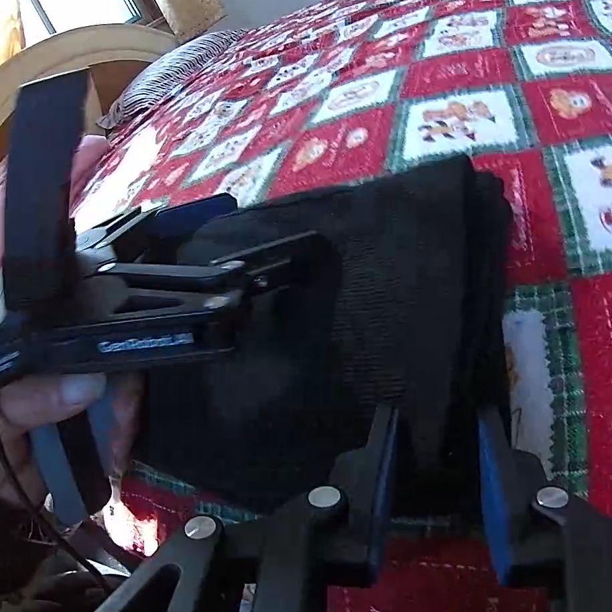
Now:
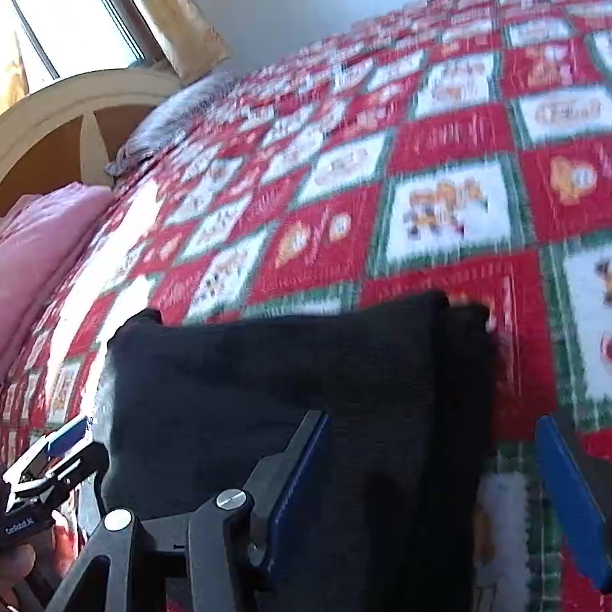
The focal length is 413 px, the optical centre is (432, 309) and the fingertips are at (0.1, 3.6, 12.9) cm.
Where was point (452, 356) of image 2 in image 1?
[481, 204]
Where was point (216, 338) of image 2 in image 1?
[261, 213]
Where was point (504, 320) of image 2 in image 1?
[514, 197]
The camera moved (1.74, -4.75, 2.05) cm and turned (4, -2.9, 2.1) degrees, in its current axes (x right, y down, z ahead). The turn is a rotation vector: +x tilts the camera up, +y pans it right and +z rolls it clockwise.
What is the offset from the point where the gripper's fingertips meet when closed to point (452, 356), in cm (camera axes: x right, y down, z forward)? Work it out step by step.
Same point in image 1: (481, 204)
Lens distortion: small
With the camera's turn undone = (481, 204) rotated by (-4, 2.9, -2.1) degrees = (498, 232)
Shift in y = 232 - 356 = -124 px
Pixels from centre = 232 - 309 = -77 px
Depth = (focal length * move down - pixels from centre * move ahead) / shift = (413 * (-4.75) - (-77) * 2.05) / (-124) = (-1961.75 - (-157.85)) / (-124) = -1803.9 / (-124) = 14.5 cm
Right of the camera = (x - centre x) * depth / focal length = (452 - 432) * 14.5 / 413 = 0.7 cm
Down from the camera = (y - centre y) * depth / focal length = (356 - 309) * 14.5 / 413 = 1.7 cm
Offset = (right, down, depth) - fingertips = (0.7, 1.7, 14.5) - (0.1, 3.6, 12.9) = (0.6, -1.9, 1.6) cm
Would the fingertips close on that exact spot? no
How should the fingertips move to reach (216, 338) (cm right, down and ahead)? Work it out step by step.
Same point in image 1: (261, 213)
Lens distortion: too large to triangulate
Estimated depth: about 18.1 cm
Right of the camera: about -10.5 cm
Down from the camera: about 1.4 cm
Offset = (right, down, depth) - fingertips = (-10.5, 1.4, 18.1) - (0.1, 3.6, 12.9) = (-10.6, -2.2, 5.2) cm
Would the fingertips close on that exact spot? no
